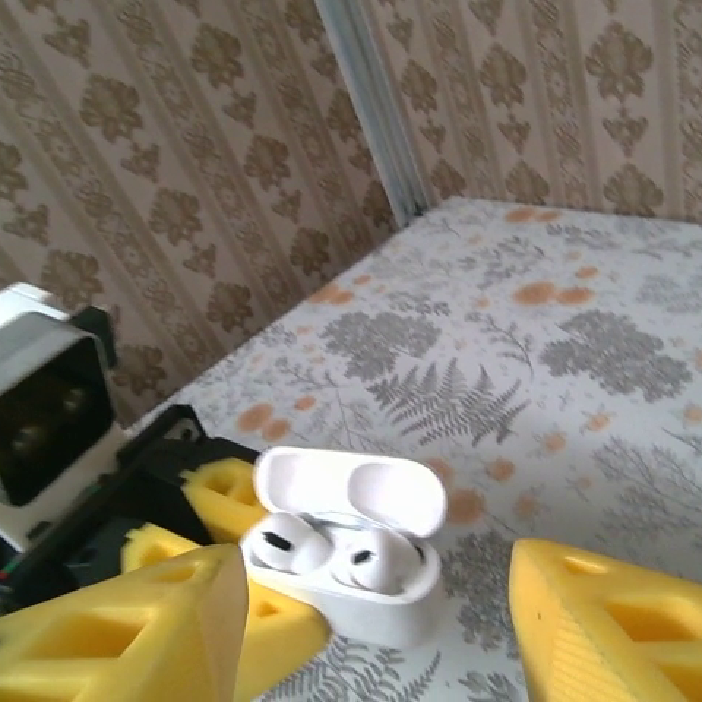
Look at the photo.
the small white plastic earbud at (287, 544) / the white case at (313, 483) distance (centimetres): 2.0
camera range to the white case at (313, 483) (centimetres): 16.8
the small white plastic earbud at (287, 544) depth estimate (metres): 0.155
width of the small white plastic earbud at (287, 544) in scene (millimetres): 20
